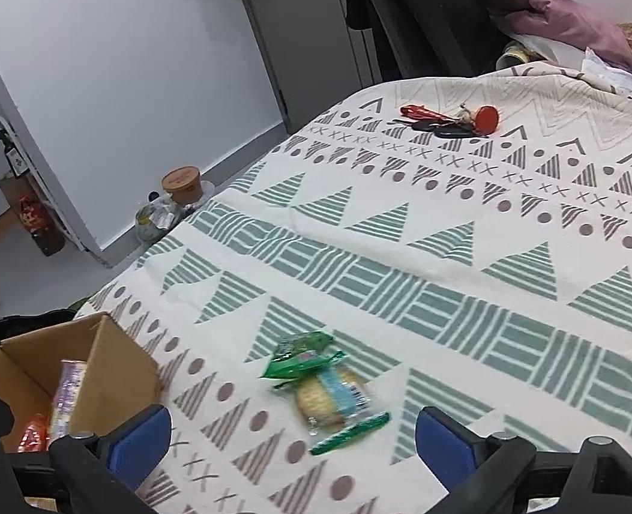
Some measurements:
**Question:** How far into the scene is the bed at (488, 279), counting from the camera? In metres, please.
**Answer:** 0.366 metres.

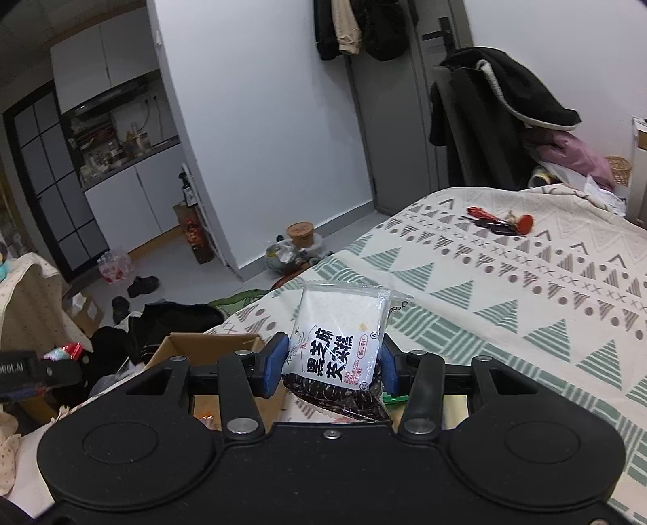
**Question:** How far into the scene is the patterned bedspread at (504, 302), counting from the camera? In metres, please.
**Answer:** 0.376 metres.

